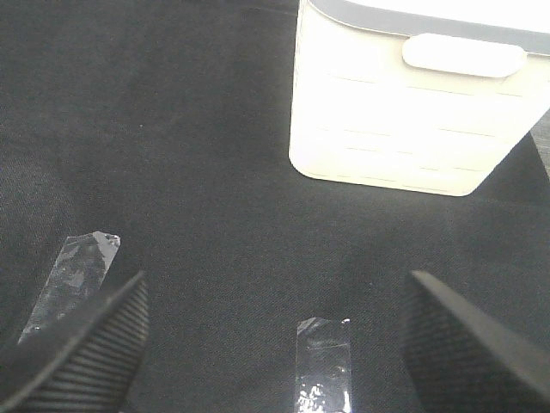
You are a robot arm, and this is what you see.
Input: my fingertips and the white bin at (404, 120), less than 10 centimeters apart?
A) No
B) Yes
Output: A
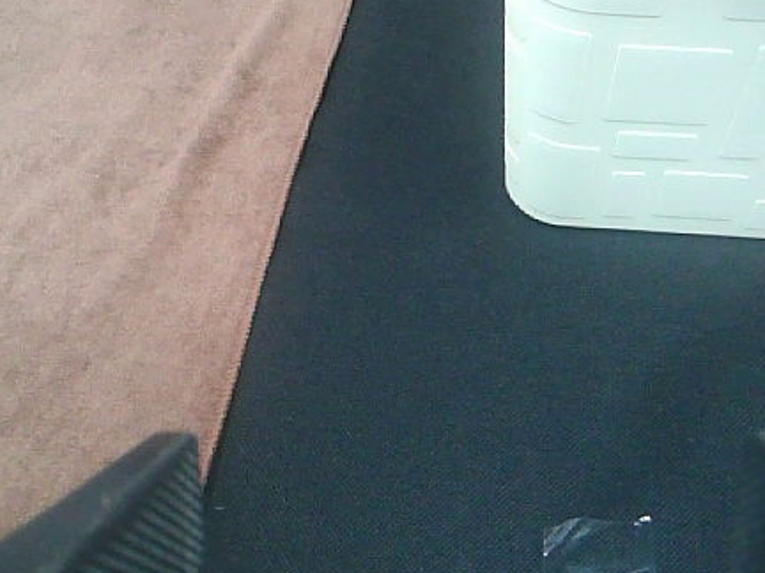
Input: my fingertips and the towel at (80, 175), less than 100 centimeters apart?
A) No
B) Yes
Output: B
